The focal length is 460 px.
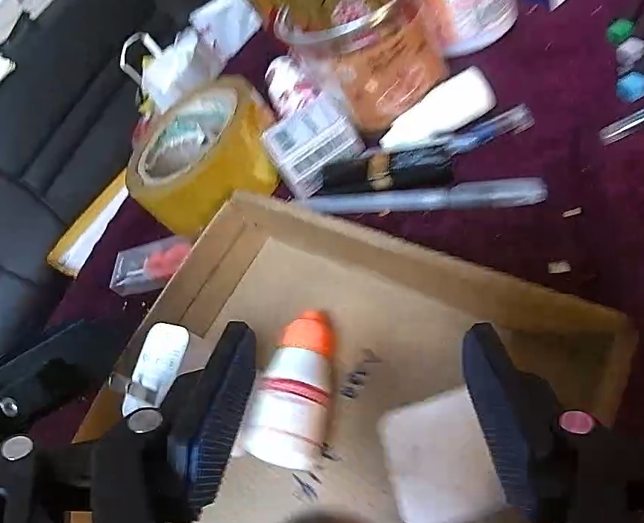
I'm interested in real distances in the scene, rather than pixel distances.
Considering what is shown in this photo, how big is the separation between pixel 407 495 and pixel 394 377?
2.23 inches

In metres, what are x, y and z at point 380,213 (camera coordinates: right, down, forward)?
(0.031, -0.025, 0.239)

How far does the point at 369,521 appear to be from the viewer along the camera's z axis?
0.163 meters

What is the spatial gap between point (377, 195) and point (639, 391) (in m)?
0.163

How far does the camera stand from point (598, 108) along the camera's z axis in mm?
206

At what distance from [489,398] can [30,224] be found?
1096 millimetres

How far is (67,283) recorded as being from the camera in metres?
0.962

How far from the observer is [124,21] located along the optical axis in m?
1.023

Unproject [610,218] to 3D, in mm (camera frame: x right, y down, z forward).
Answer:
(131, -17, 179)

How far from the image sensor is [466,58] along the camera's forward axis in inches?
10.67

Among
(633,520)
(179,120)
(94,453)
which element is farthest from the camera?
(179,120)

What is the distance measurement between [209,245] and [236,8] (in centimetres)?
87.4

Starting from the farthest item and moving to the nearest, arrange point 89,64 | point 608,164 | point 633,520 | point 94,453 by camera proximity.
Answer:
point 89,64
point 608,164
point 94,453
point 633,520

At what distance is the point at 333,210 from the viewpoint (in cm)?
25.2

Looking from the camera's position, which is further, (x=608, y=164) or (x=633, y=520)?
(x=608, y=164)

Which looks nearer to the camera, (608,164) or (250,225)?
(608,164)

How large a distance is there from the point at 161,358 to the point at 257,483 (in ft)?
0.236

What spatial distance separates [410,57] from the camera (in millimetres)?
228

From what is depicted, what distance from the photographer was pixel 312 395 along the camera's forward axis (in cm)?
18.4

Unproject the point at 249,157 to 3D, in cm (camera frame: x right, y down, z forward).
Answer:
(-4.4, -6.2, 26.8)

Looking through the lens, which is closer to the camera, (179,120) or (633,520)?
(633,520)

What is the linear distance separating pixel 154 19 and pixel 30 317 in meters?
0.836

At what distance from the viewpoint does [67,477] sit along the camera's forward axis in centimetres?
6.9
